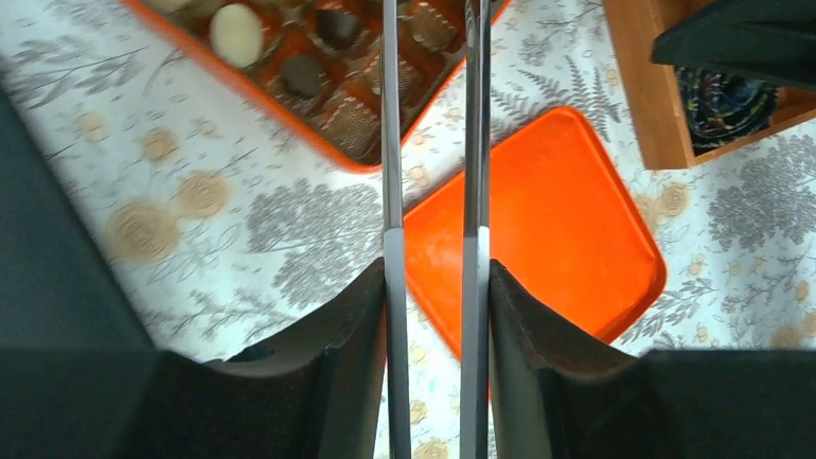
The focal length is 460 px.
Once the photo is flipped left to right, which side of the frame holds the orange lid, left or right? left
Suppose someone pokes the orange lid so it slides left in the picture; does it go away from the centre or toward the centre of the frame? toward the centre
